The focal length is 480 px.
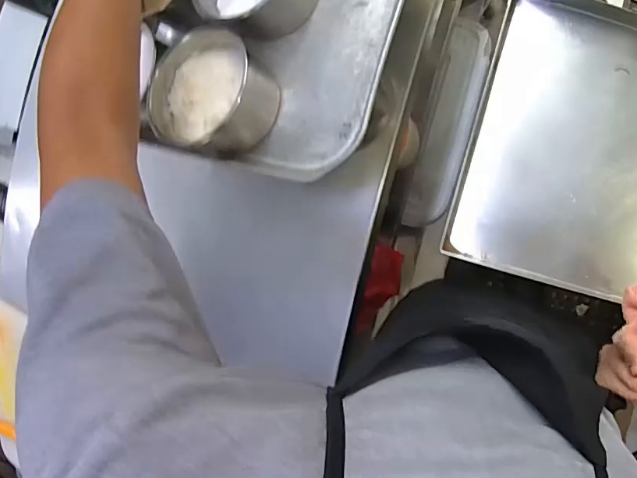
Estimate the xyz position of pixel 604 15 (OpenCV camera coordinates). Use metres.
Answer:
(0.394, -0.334, 0.547)

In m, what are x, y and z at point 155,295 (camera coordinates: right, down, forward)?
(-0.085, 0.028, 0.235)

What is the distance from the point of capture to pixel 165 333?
0.223m

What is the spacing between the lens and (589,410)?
0.299 metres

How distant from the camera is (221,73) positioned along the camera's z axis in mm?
470

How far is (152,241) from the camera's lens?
25.3cm

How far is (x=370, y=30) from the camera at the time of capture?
46.0 cm

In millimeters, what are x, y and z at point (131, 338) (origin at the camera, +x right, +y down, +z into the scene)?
(-86, 43, 201)

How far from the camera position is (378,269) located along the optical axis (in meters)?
0.810

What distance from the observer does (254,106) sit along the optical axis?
0.483 m

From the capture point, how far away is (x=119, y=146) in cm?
30.5

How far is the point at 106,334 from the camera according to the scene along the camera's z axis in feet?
0.637
